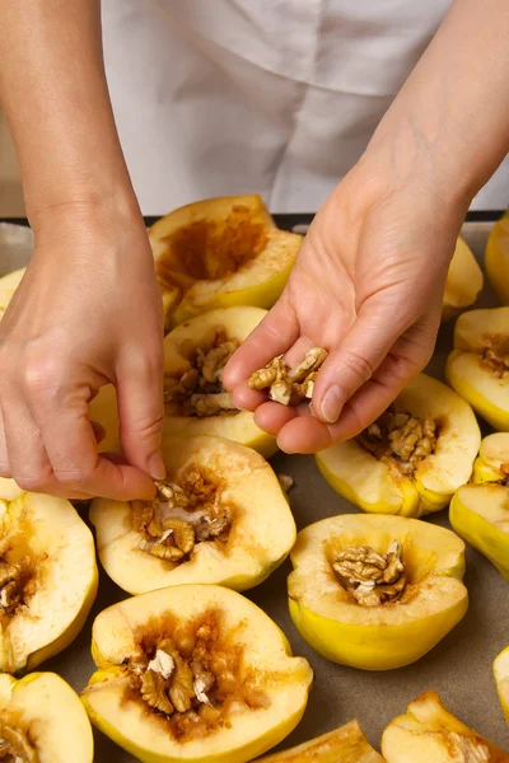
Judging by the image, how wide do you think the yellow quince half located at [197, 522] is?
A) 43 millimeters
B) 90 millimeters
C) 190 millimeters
B)
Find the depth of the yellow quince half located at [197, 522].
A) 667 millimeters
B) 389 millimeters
A)
